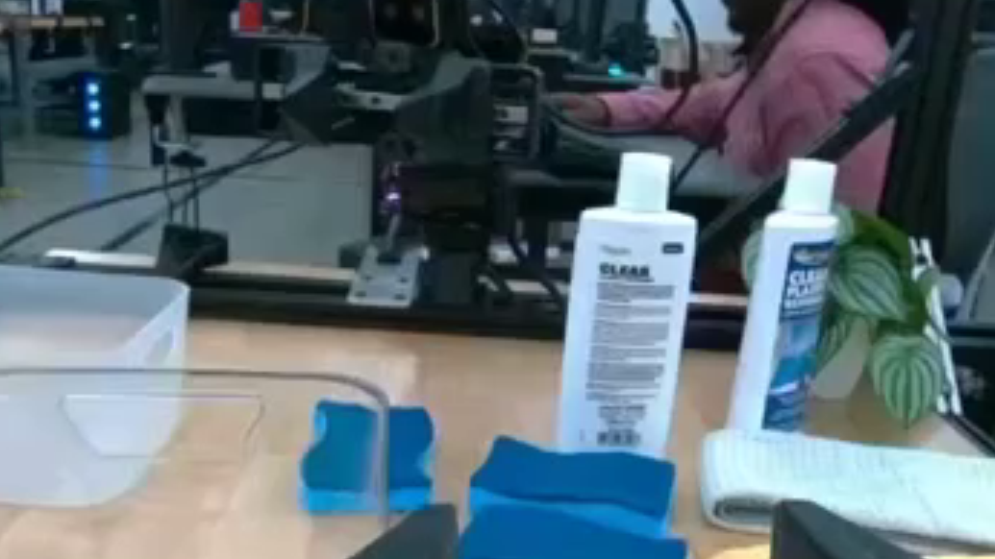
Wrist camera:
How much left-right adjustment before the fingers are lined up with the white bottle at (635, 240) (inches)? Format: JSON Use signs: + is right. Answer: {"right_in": 2}
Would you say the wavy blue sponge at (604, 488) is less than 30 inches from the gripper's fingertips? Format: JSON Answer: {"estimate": true}
